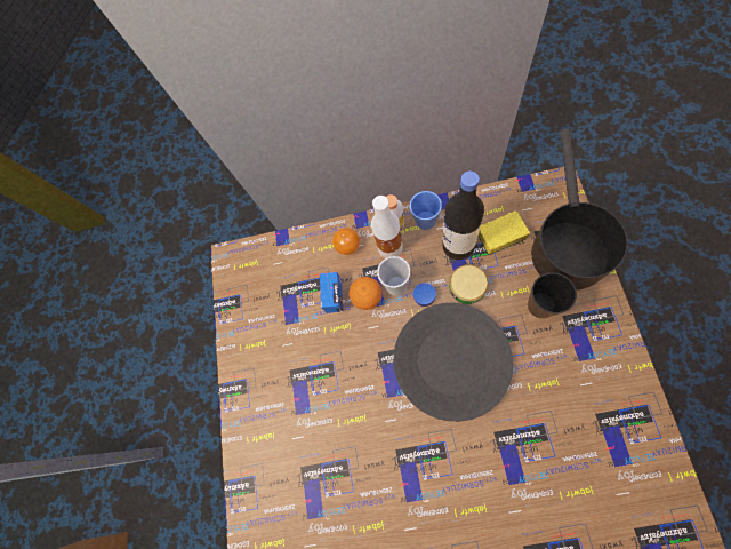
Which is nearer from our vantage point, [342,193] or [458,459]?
[458,459]

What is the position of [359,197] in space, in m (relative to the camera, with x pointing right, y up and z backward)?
(-0.025, 0.308, -1.722)

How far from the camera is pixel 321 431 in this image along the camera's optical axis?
0.933 m

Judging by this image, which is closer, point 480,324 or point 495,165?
point 480,324

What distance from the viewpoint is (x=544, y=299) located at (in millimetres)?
952

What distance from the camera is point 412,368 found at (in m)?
0.940

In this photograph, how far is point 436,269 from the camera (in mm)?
1012

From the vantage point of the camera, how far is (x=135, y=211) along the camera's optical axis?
2227mm

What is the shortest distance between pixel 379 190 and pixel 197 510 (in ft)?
4.830

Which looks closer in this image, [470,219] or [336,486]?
[470,219]

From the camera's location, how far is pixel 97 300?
2092 mm

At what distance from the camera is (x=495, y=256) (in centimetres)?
100.2

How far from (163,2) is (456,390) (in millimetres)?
996

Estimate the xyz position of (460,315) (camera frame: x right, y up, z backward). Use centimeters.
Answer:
(21.2, -9.0, -95.8)

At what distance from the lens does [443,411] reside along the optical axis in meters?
0.898

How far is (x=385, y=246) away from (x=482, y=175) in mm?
941

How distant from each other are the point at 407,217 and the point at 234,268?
1.478ft

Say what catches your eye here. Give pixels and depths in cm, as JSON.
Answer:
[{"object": "cup", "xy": [425, 209], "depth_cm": 105.3}, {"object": "pot", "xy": [578, 235], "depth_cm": 98.7}, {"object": "cap", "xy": [424, 294], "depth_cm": 97.5}, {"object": "plate", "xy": [452, 361], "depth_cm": 93.7}]
